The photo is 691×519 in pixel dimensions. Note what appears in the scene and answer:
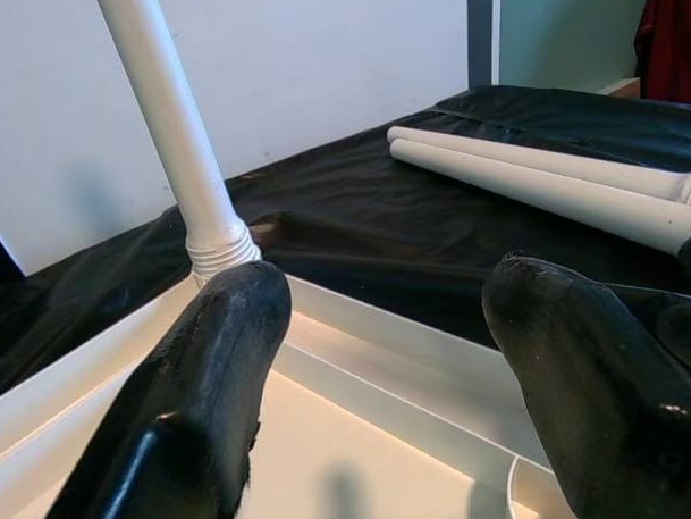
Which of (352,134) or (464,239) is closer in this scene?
(464,239)

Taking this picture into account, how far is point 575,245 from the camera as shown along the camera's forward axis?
1.257 ft

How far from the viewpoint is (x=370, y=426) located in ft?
0.834

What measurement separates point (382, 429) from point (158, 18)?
249 mm

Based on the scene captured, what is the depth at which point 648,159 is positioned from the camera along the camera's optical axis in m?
0.485

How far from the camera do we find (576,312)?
0.071m

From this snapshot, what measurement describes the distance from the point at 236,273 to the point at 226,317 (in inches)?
0.65

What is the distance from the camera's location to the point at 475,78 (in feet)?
3.007

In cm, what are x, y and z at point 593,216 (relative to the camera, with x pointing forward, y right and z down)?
(37.5, 20.7, -3.6)

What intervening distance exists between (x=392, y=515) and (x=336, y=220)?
0.335 m

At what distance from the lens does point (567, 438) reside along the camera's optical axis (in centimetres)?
7.2

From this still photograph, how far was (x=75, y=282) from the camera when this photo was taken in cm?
46.9

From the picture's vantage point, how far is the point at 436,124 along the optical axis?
2.453 feet

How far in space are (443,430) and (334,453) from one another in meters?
0.061

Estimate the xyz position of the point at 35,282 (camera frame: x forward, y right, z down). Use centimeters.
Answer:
(48.1, -32.5, 2.4)

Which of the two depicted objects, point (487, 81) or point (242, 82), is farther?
point (487, 81)

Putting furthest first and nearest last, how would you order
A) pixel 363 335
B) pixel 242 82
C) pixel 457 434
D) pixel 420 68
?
1. pixel 420 68
2. pixel 242 82
3. pixel 363 335
4. pixel 457 434

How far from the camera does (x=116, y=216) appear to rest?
0.515 metres

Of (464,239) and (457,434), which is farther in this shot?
(464,239)

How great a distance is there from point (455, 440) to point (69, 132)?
47.2cm

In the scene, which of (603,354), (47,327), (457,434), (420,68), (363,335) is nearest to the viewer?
(603,354)

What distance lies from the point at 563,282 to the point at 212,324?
58mm

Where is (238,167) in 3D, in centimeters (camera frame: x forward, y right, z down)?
(60.9, -14.1, -12.2)
